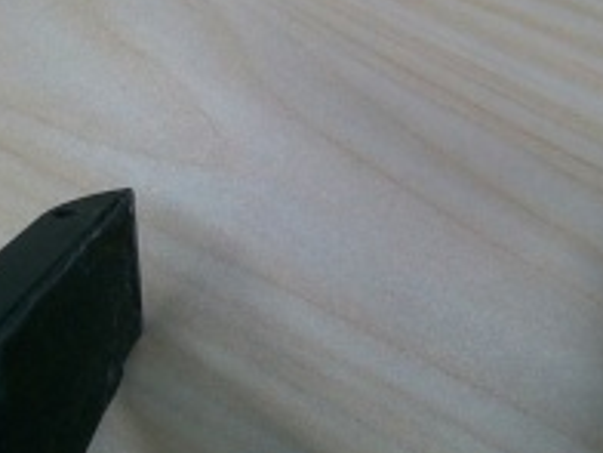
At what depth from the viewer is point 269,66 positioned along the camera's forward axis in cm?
12.6

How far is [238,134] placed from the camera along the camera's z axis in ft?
0.39

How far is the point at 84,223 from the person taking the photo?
79mm

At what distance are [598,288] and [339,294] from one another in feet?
0.13

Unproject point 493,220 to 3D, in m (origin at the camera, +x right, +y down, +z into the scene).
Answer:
(0.032, -0.001, 0.110)

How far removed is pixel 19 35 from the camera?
13.2 cm

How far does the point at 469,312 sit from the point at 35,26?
0.10 m

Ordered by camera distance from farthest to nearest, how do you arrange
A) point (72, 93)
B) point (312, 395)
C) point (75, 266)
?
1. point (72, 93)
2. point (312, 395)
3. point (75, 266)

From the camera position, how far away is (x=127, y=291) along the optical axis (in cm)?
8.8

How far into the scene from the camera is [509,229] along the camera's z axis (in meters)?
0.11

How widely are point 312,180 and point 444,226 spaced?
0.078ft

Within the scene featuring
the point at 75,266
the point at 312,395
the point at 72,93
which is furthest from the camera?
the point at 72,93

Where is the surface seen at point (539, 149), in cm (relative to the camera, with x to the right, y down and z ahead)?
(4.2, -1.4, 11.5)

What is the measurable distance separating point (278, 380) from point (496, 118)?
0.196 feet

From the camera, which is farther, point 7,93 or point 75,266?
point 7,93

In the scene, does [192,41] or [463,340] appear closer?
[463,340]

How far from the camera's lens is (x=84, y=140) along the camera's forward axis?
0.12 meters

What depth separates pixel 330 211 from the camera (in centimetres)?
11.3

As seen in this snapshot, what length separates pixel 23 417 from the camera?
6.5 centimetres

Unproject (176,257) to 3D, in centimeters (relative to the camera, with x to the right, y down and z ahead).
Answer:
(-2.0, 0.5, 11.1)

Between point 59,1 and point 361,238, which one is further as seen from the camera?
point 59,1

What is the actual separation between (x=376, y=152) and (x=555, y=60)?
0.132 feet

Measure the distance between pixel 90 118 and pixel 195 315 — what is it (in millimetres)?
43
